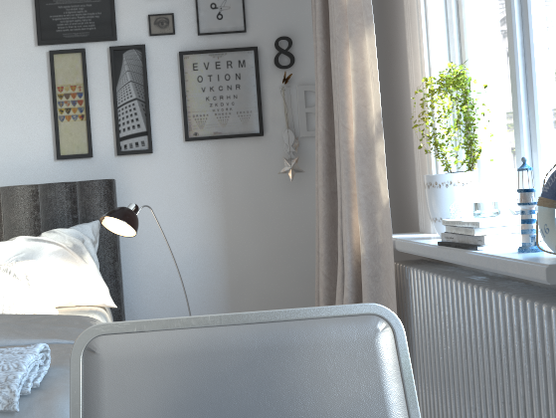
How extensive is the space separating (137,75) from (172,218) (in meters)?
0.68

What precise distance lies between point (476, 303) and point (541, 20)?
0.82 meters

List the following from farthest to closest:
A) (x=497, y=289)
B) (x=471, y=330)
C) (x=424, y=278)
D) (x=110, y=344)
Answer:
(x=424, y=278) → (x=471, y=330) → (x=497, y=289) → (x=110, y=344)

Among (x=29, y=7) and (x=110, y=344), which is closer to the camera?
(x=110, y=344)

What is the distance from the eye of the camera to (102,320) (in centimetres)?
332

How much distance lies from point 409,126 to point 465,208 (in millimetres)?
705

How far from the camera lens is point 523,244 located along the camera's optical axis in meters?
2.24

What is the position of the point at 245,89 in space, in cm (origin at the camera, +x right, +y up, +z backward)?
(-15, 56, -409)

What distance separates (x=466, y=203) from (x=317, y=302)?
1.15 metres

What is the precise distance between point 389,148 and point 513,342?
1.64 meters

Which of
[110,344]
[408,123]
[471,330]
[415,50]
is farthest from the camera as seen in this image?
[408,123]

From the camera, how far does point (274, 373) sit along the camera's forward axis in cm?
110

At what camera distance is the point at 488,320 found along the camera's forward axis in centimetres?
239

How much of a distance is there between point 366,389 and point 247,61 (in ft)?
10.3

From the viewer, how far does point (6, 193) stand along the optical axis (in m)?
3.80

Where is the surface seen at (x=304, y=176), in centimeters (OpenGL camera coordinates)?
(12, 15, -414)

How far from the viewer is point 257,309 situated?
4121 mm

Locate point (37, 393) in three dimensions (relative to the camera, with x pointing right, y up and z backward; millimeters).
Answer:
(-541, -416, -1946)

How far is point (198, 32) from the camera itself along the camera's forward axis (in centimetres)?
405

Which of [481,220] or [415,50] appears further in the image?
[415,50]

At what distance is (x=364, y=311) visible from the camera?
3.73 ft

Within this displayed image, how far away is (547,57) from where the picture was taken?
2.55 meters

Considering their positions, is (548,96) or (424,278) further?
(424,278)
